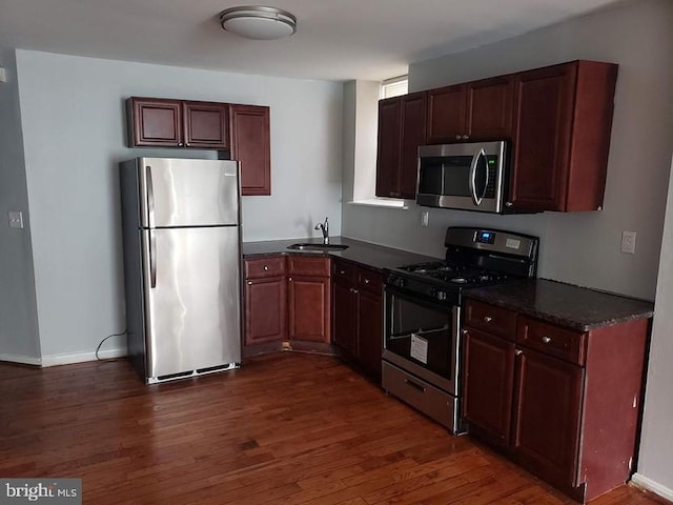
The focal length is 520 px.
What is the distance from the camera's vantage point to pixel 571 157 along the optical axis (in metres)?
2.59

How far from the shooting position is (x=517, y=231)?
129 inches

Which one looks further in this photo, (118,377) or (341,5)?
(118,377)

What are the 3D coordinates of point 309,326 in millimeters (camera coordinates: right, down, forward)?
(-224, 619, 4320)

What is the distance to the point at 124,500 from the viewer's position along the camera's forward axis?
240 centimetres

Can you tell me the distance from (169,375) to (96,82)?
2.27 m

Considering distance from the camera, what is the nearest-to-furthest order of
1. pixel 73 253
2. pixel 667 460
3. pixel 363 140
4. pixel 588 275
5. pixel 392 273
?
1. pixel 667 460
2. pixel 588 275
3. pixel 392 273
4. pixel 73 253
5. pixel 363 140

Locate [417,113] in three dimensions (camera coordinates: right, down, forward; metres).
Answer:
(0.56, -0.96, 3.56)

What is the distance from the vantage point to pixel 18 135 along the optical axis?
379 cm

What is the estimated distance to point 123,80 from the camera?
158 inches

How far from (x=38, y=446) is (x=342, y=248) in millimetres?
2608

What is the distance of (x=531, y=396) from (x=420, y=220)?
1.87 metres

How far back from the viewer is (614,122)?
8.81ft

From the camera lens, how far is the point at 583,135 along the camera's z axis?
261 centimetres

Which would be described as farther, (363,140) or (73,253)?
(363,140)

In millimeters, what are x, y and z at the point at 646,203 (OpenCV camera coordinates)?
(1541, -243, 2576)

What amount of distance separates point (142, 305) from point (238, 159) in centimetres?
141

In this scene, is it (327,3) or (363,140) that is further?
(363,140)

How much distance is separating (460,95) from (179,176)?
1.94 metres

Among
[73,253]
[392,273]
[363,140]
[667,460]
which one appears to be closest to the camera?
[667,460]

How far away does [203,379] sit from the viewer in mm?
3855

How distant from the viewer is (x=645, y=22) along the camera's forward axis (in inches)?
100

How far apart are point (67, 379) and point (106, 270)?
0.86 m
